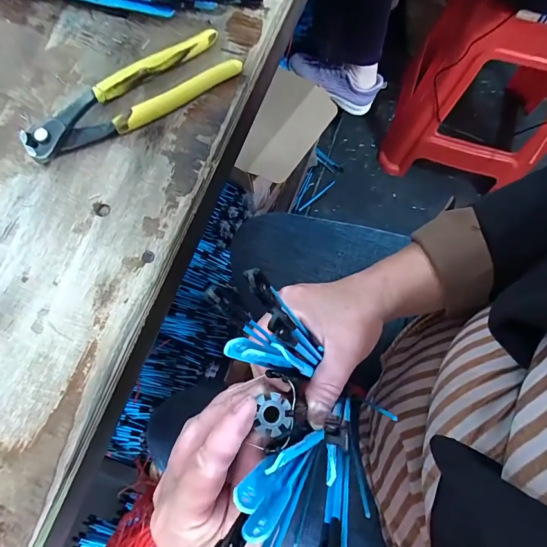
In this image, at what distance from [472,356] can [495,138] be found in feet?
4.42

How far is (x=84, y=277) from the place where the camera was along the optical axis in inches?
9.64

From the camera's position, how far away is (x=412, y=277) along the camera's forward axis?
10.37 inches

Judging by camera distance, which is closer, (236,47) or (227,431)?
(227,431)

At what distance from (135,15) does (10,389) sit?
0.30 metres

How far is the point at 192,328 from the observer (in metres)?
0.75

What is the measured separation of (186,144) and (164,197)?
0.04m

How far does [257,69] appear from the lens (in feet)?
0.98

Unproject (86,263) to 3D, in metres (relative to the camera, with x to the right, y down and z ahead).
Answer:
(-0.127, -0.007, 0.248)

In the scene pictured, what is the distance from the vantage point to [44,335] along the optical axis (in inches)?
9.26

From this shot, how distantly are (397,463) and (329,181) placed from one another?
93.0cm

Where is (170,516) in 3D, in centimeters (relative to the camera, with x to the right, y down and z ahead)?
(-4.9, 11.6, 17.4)

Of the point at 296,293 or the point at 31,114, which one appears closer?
the point at 296,293

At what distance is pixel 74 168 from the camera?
0.881 feet

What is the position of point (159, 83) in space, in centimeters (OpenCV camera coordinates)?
(-9.2, -15.2, 29.2)

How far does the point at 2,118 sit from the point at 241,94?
18.6 centimetres

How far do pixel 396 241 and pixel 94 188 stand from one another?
312 mm

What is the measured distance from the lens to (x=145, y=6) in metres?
0.30

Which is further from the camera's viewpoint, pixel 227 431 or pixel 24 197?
pixel 24 197

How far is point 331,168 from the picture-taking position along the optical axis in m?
1.14

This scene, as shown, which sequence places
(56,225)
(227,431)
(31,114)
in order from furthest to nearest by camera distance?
(31,114), (56,225), (227,431)

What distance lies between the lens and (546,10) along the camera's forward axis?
61.1 centimetres

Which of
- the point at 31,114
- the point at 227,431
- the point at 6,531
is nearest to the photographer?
the point at 227,431
